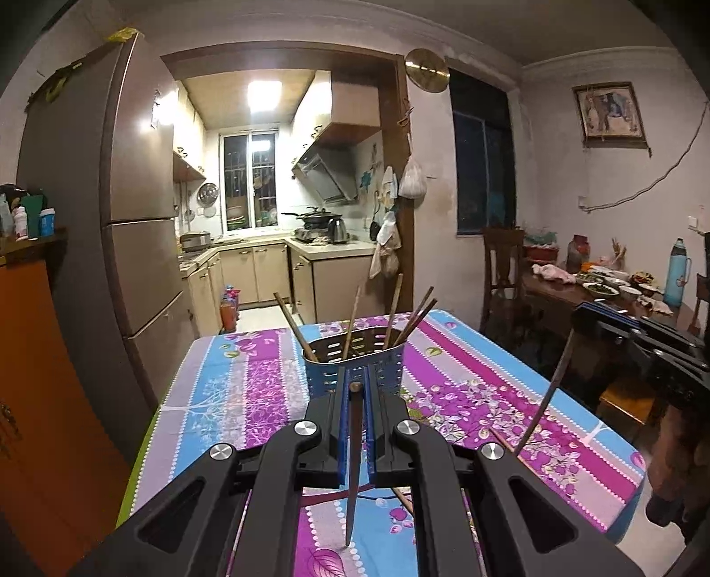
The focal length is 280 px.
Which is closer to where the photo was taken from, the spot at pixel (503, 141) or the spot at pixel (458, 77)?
The spot at pixel (458, 77).
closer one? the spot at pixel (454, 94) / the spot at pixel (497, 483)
The spot at pixel (497, 483).
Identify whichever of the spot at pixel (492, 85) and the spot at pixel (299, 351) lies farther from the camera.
The spot at pixel (492, 85).
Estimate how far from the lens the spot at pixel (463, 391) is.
Approximately 0.46m.
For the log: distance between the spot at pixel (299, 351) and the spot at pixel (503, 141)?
Approximately 2.35m.
